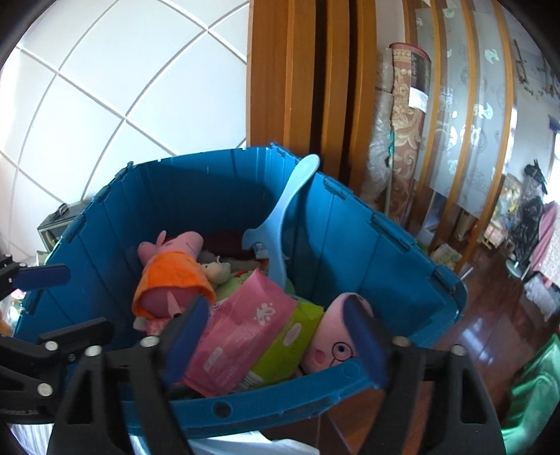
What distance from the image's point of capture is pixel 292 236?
423mm

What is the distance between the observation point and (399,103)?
2.232 feet

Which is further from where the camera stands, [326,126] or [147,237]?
[326,126]

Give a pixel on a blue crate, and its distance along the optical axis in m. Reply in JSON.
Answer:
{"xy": [210, 196], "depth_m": 0.552}

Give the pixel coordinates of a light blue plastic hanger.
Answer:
(280,224)

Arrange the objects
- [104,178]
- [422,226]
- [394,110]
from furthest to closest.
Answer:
[422,226] > [394,110] > [104,178]

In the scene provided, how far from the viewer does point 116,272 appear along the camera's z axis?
28.3 centimetres

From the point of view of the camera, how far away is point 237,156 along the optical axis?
0.528 meters

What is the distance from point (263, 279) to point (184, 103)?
0.658m

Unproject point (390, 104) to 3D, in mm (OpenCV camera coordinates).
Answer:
(488, -572, 698)

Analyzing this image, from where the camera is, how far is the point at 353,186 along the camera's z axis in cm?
83.8

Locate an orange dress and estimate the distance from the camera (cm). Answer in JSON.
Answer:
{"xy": [171, 276], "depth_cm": 27.5}

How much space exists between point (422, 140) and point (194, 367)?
1179 millimetres

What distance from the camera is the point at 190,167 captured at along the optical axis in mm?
501

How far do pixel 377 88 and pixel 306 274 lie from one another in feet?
2.659

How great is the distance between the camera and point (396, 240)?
193mm

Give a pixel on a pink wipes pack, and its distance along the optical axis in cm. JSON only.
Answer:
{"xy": [242, 332], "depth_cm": 21.8}

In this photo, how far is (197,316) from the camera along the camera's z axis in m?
0.096

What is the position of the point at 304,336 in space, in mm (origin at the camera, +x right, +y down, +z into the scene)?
(31, 109, 221)

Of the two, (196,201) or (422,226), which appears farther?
(422,226)

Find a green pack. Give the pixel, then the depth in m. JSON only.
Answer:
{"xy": [290, 347], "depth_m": 0.216}

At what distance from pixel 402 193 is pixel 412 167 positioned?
0.438 feet
